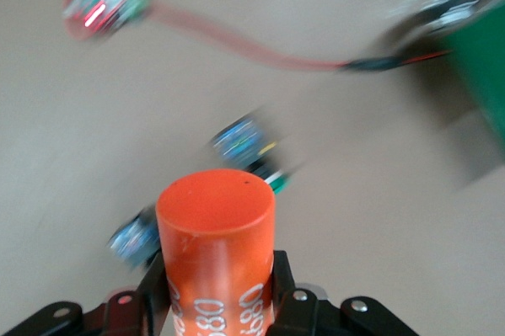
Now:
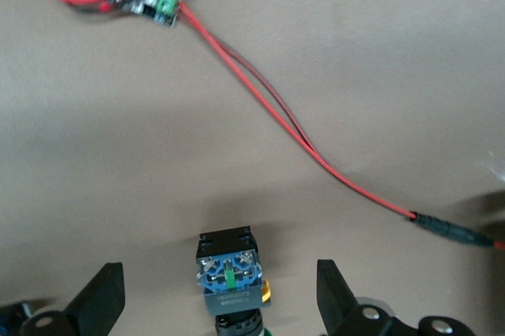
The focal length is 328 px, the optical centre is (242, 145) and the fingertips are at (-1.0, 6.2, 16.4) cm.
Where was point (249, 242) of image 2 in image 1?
[248, 118]
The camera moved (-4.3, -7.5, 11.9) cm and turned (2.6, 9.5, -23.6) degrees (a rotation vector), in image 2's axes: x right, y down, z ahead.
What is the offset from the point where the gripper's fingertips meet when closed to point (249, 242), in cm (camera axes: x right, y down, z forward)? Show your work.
In image 1: (248, 118)
Lens distortion: small
Corrected for the turn = (248, 118) rotated by (-2.6, -9.5, 23.6) degrees = (202, 126)
Shift in y = 126 - 242 = -116 px
Pixels from centre = 126 - 145 = -19 px
Depth = (focal length * move down - pixels from centre * move ahead) / shift = (328 * (-7.5) - (-19) * 11.9) / (-116) = (-2460 - (-226.1)) / (-116) = -2233.9 / (-116) = 19.3 cm
Right of the camera = (x - centre x) * depth / focal length = (249 - 242) * 19.3 / 328 = 0.4 cm
Down from the camera = (y - centre y) * depth / focal length = (242 - 145) * 19.3 / 328 = 5.7 cm
From the fingertips = (right, down, depth) - fingertips = (0.4, 5.7, 19.3) - (-1.0, 6.2, 16.4) = (1.4, -0.5, 2.9) cm
Between the fingers? no
